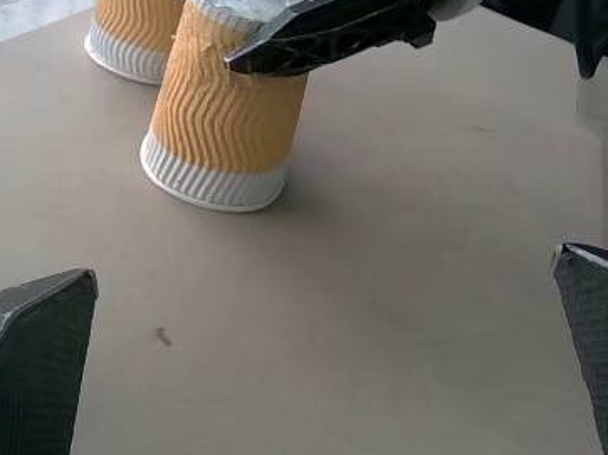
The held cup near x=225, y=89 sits 26cm from the camera.
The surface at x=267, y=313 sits 25cm from the camera.
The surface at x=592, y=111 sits 54cm from the camera.
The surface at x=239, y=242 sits 27cm from the camera.
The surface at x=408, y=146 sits 39cm from the camera.
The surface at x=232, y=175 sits 28cm from the camera.
